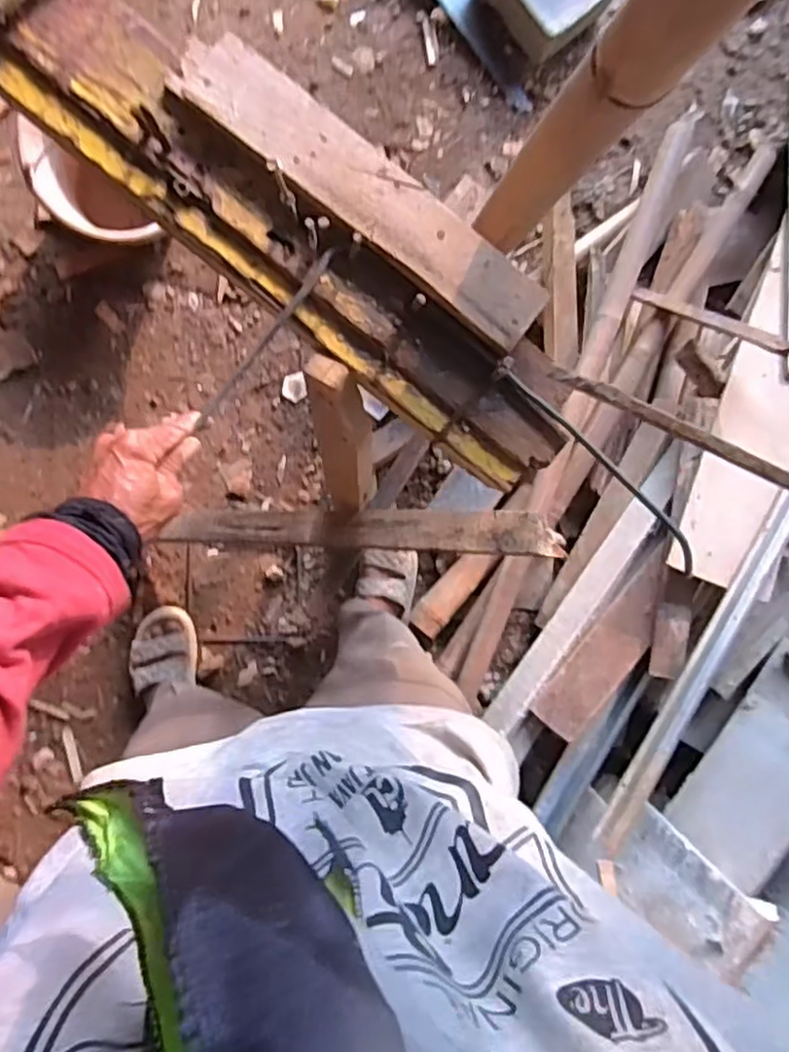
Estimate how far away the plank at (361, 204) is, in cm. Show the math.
Edge pixels: (187, 50), (533, 322)
Actual span ≈ 33.8 cm
Span in pixels = √((533 - 187)² + (322 - 50)²) = 440 px
Focal length ≈ 670 px
Depth = focal length × actual span / span in pixels = 670 × 33.8 / 440 = 51.5 cm
